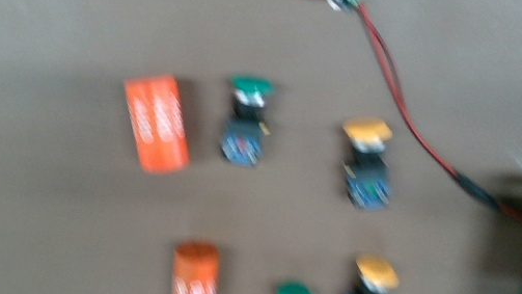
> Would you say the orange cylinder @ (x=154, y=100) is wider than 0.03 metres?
yes
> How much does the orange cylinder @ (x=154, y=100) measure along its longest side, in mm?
84 millimetres
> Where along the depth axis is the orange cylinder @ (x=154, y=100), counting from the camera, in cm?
35.3 centimetres
